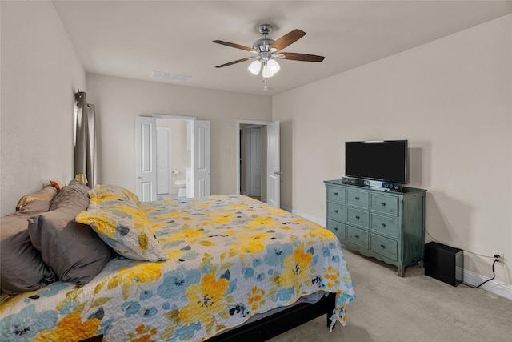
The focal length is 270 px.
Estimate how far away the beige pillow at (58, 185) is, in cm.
220.1
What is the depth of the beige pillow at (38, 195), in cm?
181.2
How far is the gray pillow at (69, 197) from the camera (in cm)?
193.9
